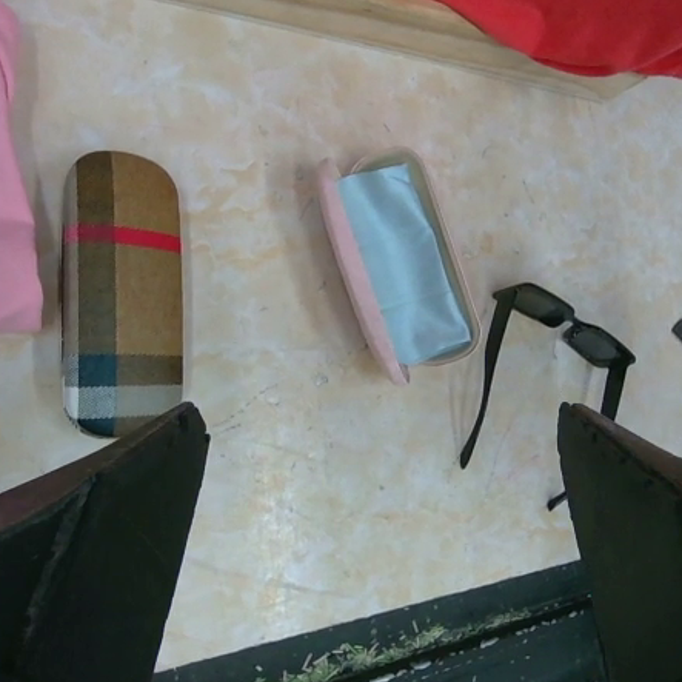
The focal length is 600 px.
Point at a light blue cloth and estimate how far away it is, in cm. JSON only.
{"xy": [393, 230], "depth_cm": 43.5}
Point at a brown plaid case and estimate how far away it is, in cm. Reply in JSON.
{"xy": [122, 248], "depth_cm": 32.0}
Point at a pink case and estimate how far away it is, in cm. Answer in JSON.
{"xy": [334, 217], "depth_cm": 37.9}
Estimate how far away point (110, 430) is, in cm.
31.4
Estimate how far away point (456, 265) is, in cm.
42.4
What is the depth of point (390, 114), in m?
0.47
